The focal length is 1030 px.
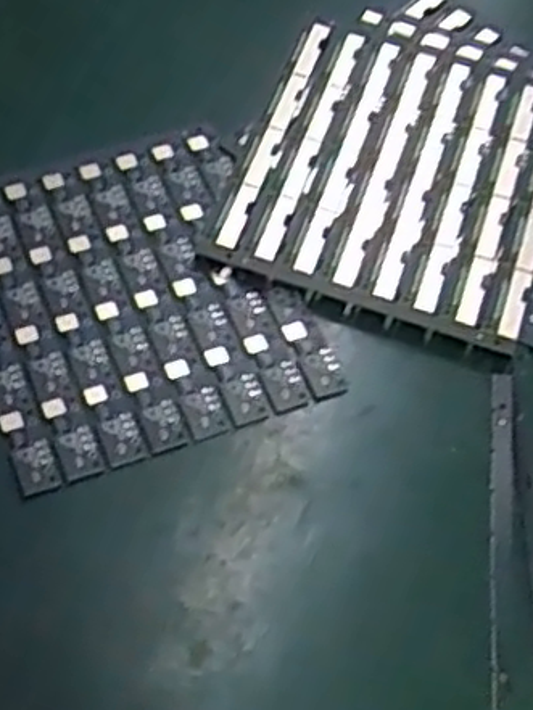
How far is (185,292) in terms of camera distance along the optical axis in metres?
0.30

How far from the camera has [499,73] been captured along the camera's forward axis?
353mm

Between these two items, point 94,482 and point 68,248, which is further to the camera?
point 68,248

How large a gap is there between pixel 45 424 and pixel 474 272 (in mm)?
133

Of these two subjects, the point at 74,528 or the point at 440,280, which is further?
the point at 440,280

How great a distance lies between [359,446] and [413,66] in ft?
0.46

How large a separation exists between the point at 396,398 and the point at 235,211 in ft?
0.24

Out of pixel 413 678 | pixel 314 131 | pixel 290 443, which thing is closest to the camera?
pixel 413 678

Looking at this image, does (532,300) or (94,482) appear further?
(532,300)

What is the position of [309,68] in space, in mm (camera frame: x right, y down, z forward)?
(14, -95, 346)

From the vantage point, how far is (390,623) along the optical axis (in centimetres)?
26.3

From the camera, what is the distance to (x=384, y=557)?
0.892 feet

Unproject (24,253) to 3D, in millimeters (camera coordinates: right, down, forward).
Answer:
(-73, -31, 304)

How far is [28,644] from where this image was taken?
247 mm

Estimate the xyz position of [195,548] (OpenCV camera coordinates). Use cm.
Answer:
(-1.9, 5.1, 26.7)

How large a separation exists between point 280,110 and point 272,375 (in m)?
0.10

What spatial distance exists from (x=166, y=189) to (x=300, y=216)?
4.3 cm

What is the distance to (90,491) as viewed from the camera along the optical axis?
10.67 inches

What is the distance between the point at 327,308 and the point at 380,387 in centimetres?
2.9

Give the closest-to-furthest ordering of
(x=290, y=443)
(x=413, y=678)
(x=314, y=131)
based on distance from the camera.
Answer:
(x=413, y=678) < (x=290, y=443) < (x=314, y=131)

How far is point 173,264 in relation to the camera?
1.011ft

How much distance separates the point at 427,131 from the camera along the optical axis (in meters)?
0.34

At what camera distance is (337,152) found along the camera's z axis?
325 mm
